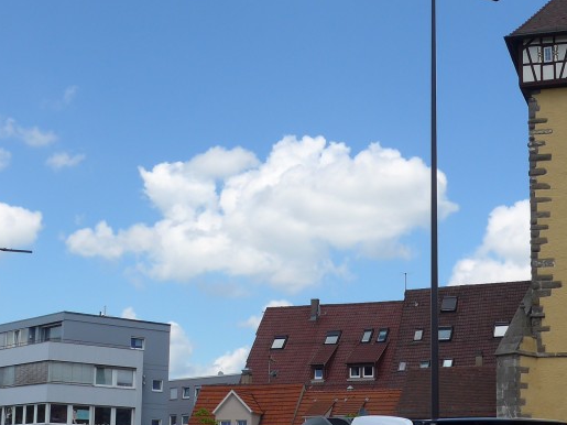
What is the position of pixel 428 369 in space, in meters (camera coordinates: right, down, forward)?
(7.52, 8.12, 58.28)

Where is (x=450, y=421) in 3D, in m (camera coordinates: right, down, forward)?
(1.77, 2.21, 11.89)

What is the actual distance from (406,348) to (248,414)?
921 cm

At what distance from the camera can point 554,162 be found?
43.0 metres

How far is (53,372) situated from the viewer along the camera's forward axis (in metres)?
76.4

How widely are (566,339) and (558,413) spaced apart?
8.95ft

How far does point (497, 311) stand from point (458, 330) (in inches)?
91.4

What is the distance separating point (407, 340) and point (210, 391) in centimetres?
1111

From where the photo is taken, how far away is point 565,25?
4318 cm

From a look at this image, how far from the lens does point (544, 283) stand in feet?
138

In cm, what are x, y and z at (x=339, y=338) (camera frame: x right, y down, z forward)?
(321, 722, 6469)

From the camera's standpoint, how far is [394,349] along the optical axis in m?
62.2

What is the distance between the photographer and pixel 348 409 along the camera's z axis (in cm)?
5745

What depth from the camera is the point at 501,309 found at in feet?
197

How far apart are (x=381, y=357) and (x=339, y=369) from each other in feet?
8.08

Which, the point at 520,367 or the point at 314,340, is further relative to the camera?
the point at 314,340

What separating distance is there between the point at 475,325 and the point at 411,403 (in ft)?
25.6

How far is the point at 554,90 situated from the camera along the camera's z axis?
43474mm

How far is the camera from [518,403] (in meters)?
40.7
